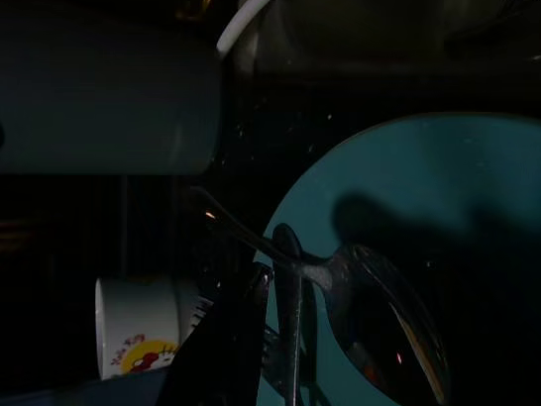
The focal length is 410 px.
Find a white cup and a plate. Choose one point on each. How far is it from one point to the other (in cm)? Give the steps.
White cup: pixel (144, 314), depth ≈ 32.5 cm
Plate: pixel (522, 200), depth ≈ 8.6 cm
Gap across the image ≈ 20.1 cm
Depth gap = 32.5 - 8.6 = 23.9 cm
Straight-line distance = sqrt(gap across the image^2 + depth gap^2) = sqrt(20.1^2 + 23.9^2) = 31.2 cm
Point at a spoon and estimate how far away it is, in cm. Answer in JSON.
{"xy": [381, 324], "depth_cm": 10.2}
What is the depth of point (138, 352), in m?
0.323
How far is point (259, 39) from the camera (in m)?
0.305
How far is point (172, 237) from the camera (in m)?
0.428
